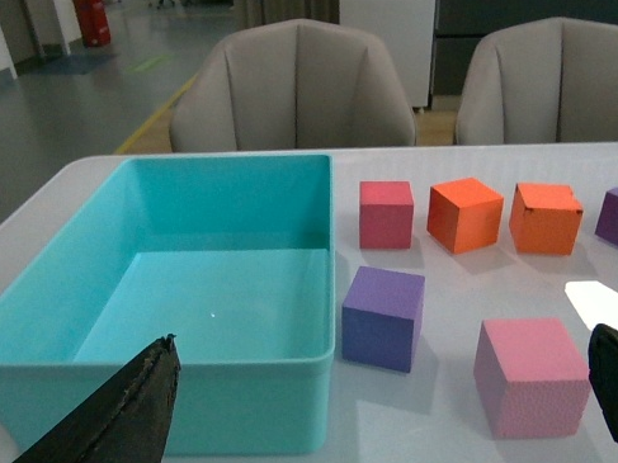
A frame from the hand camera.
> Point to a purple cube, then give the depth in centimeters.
(382, 316), 38.8 cm
